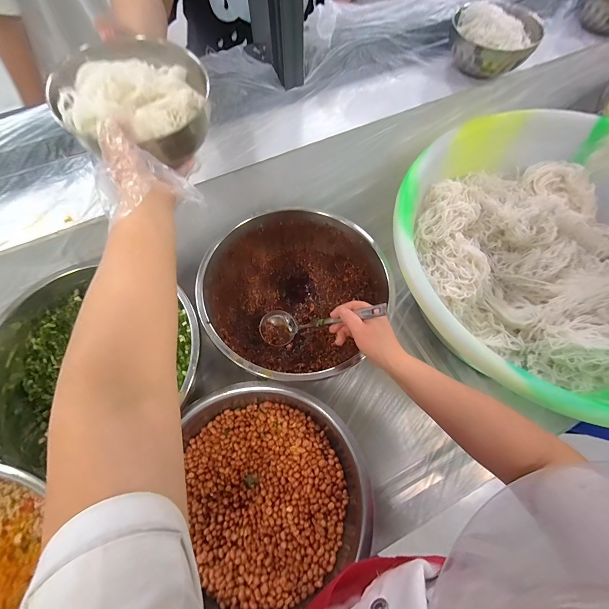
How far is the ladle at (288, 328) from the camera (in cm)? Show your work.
Edges: (259, 322), (387, 314)
True size ≈ 20.2 cm
Size in the image = √((387 - 259)² + (322 - 314)²) = 128 px
Focal length ≈ 310 px
Depth = focal length · true size / size in the image = 310 · 20.2 / 128 = 48.9 cm
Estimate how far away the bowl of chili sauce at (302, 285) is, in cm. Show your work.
Edges: (194, 294), (394, 294)
True size ≈ 39.5 cm
Size in the image = 394 - 194 = 200 px
Depth = focal length · true size / size in the image = 310 · 39.5 / 200 = 61.2 cm
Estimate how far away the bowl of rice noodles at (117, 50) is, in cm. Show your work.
Edges: (47, 103), (208, 103)
True size ≈ 19.8 cm
Size in the image = 208 - 47 = 161 px
Depth = focal length · true size / size in the image = 310 · 19.8 / 161 = 38.1 cm
